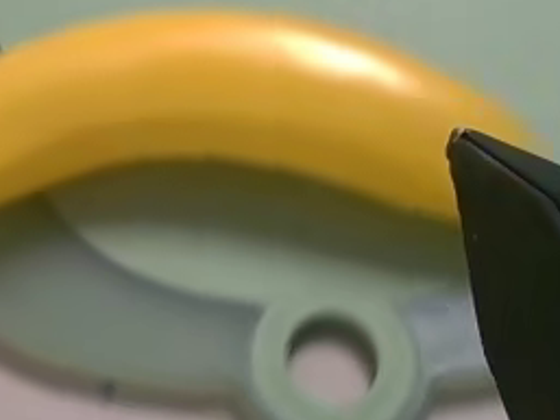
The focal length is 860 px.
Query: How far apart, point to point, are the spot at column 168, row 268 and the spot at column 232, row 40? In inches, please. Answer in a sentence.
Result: I'd say 2.1in.
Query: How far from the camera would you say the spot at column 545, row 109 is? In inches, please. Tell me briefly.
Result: About 8.1in from the camera.
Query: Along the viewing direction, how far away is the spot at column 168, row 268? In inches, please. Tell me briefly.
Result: Somewhere near 7.6in.
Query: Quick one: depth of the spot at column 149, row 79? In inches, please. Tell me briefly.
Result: 7.0in, roughly.
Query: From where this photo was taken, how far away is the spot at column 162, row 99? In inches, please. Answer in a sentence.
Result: I'd estimate 7.1in.
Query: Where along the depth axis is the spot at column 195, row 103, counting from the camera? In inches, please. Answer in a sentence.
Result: The camera is 7.1in from the spot at column 195, row 103.
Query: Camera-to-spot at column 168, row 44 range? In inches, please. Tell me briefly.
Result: Roughly 7.1in.
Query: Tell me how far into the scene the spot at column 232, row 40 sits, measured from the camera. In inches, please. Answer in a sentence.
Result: The depth is 7.1in.
